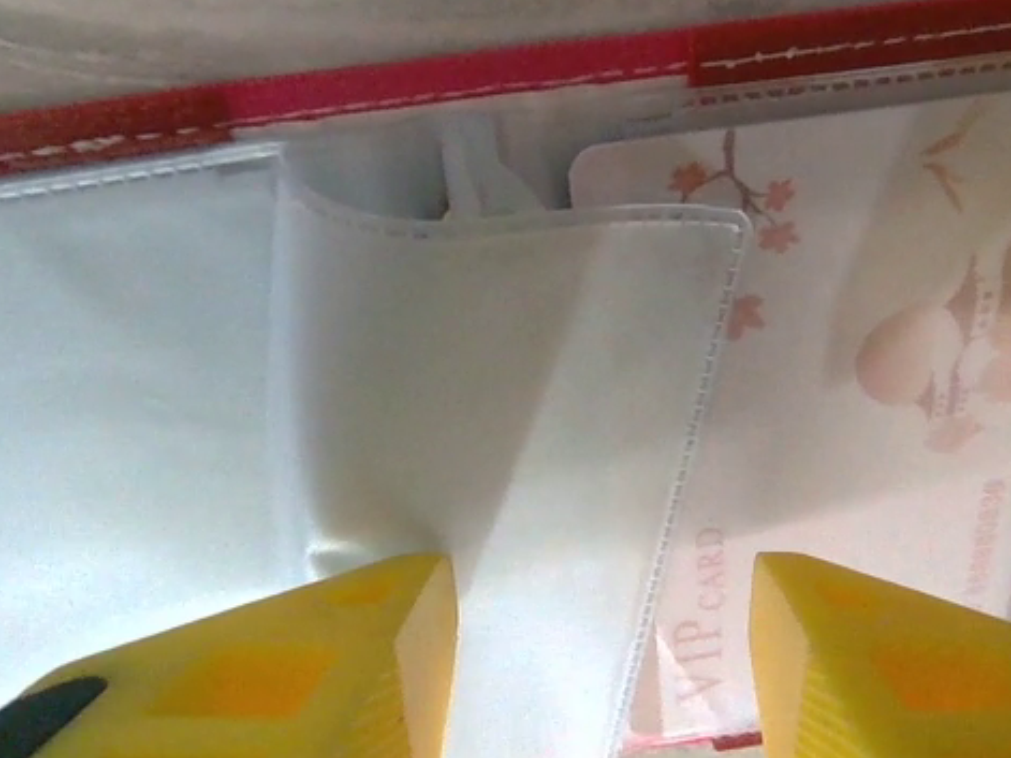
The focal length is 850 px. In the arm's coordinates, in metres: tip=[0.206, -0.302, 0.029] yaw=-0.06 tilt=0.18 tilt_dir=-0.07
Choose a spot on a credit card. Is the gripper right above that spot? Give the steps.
Credit card: at (902, 391)
Spot straight below the gripper: (595, 570)
Error right in the picture ~ 0.037 m
Error up in the picture ~ 0.017 m
Picture right, in the arm's axes = (cos(yaw), sin(yaw)) = (cos(-0.06), sin(-0.06)) = (0.998, -0.060)
Picture up, in the arm's axes = (-sin(yaw), cos(yaw)) = (0.060, 0.998)
Move = error right * picture right + error up * picture up = 0.037 * (0.998, -0.060) + 0.017 * (0.060, 0.998) = (0.038, 0.015) m
Goal = tip + move = (0.206, -0.302) + (0.038, 0.015) = (0.244, -0.287) m
Length of the move = sqrt(0.038**2 + 0.015**2) = 0.041 m
Lined up (within 0.02 m)? 0.041 >= 0.02, so no
